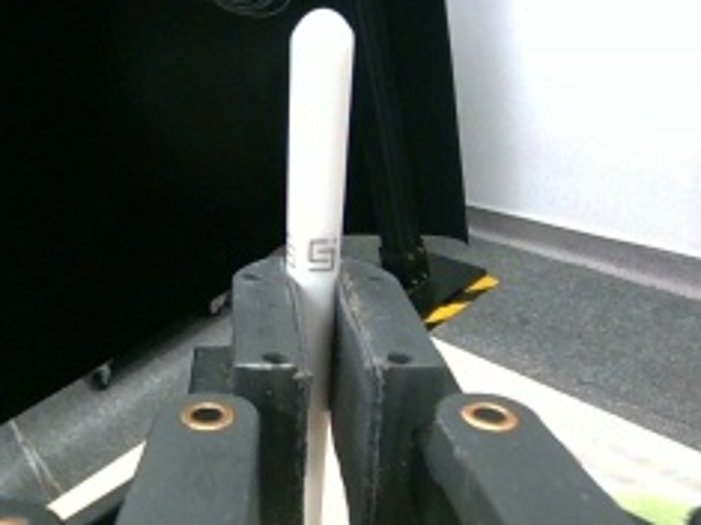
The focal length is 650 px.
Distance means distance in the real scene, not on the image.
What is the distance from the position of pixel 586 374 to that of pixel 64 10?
50.52 inches

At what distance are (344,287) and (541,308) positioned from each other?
1.601 m

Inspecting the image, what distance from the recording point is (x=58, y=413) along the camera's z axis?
1.567 meters

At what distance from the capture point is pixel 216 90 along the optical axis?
152.5 centimetres

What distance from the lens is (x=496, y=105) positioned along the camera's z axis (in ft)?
5.752

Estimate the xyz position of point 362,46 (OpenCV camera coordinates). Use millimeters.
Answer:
(22, -487, 1485)

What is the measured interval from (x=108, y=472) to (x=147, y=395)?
106.3 centimetres

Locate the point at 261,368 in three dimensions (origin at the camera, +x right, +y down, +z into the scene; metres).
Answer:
(-0.011, 0.012, 0.075)

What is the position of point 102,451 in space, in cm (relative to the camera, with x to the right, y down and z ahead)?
(-56.6, 43.5, 141.1)

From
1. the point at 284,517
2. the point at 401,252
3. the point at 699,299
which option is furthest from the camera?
the point at 401,252

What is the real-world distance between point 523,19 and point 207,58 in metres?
0.737

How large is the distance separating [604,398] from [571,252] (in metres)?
0.548

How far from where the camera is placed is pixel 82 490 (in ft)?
1.798

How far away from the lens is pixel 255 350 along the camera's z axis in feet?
0.256

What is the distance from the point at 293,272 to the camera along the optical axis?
0.096 metres

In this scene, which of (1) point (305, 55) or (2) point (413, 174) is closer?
(1) point (305, 55)

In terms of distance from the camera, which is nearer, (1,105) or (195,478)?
(195,478)

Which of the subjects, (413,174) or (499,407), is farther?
(413,174)

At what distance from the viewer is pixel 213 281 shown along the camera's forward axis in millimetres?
1729

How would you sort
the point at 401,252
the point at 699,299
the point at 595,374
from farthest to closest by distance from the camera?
the point at 401,252
the point at 699,299
the point at 595,374

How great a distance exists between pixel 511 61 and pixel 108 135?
0.983 meters

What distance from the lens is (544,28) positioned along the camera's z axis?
5.100ft

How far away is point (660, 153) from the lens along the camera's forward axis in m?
1.511
